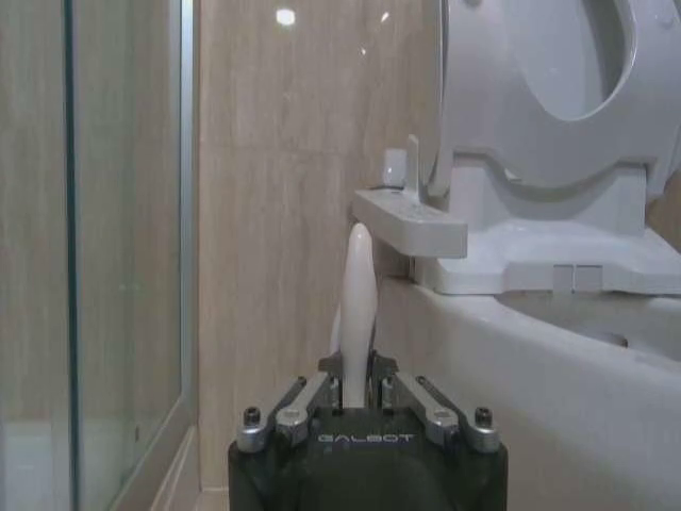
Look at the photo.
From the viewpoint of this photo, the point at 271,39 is 0.779 meters away.
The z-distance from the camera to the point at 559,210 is 0.519 meters.
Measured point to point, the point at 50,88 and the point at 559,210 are 0.661 meters apart.
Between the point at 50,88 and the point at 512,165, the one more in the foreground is the point at 50,88.
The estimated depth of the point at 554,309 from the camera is 0.467 meters.
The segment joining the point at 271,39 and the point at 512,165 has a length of 0.570 meters.
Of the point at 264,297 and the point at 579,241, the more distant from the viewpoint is the point at 264,297.
